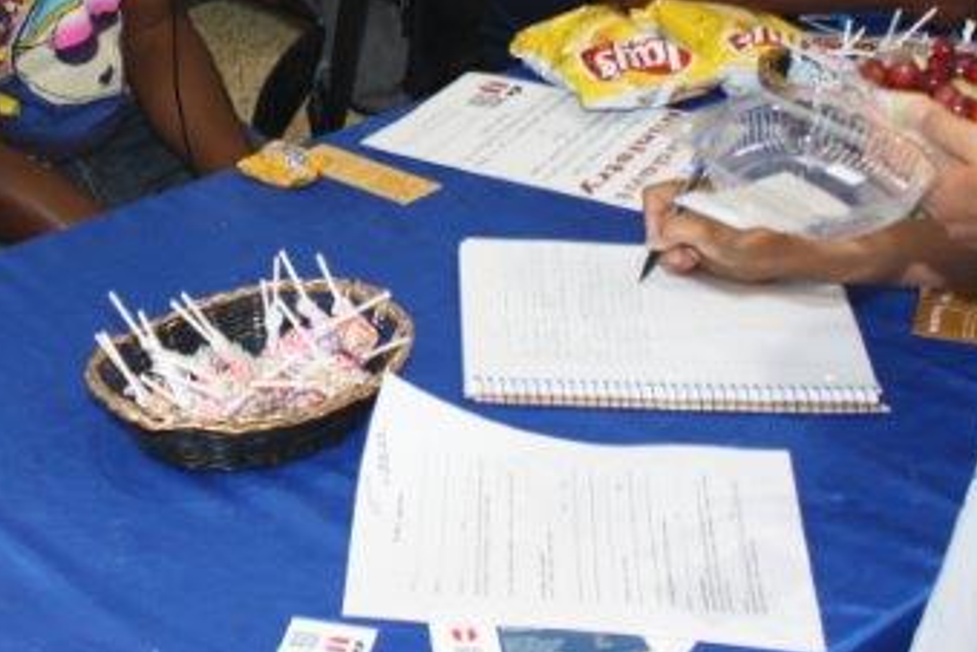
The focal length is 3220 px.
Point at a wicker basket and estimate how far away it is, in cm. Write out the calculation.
Pixel: (260, 431)
Endpoints: (108, 411), (407, 353)
Apparent size = √((407 − 108)² + (411 − 353)²) = 305 px
Real size ≈ 18.8 cm
Distance = focal length × real size ÷ apparent size = 3220 × 18.8 ÷ 305 = 198.5 cm
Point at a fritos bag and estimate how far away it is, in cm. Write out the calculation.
Pixel: (649, 50)
Endpoints: (520, 59), (799, 36)
Apparent size = √((799 − 520)² + (59 − 36)²) = 280 px
Real size ≈ 21.5 cm
Distance = focal length × real size ÷ apparent size = 3220 × 21.5 ÷ 280 = 247.2 cm
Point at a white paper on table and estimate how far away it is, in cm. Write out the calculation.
Pixel: (577, 532)
Endpoints: (358, 497), (808, 566)
Apparent size = √((808 − 358)² + (566 − 497)²) = 455 px
Real size ≈ 27.0 cm
Distance = focal length × real size ÷ apparent size = 3220 × 27.0 ÷ 455 = 191.1 cm
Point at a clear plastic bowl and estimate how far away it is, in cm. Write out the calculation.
Pixel: (808, 163)
Endpoints: (693, 148), (932, 174)
Apparent size = √((932 − 693)² + (174 − 148)²) = 240 px
Real size ≈ 16.2 cm
Distance = focal length × real size ÷ apparent size = 3220 × 16.2 ÷ 240 = 217.3 cm
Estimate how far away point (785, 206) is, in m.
2.157
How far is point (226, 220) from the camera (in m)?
2.289
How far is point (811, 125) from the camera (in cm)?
219.7
